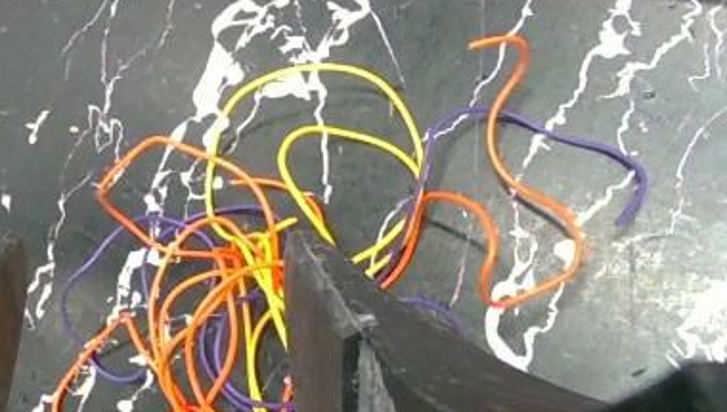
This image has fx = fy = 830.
[request] Now find how far pixel (x=192, y=242) is from pixel (x=504, y=294). In inches, please. Roughly is fine. Just the number.
[reply] 4
[request] Judging from the image, how far is pixel (x=486, y=119) from pixel (x=245, y=257)? In inches, please. Roughly is fine. Just the number.
[reply] 4
[request] I need to know: is pixel (x=22, y=188) over 20 inches from the camera? Reply YES or NO.
[reply] NO
[request] If you stretched a string from pixel (x=22, y=188) straight to pixel (x=597, y=148), how long would it be? In inches, please. Roughly is fine. Just the number.
[reply] 9
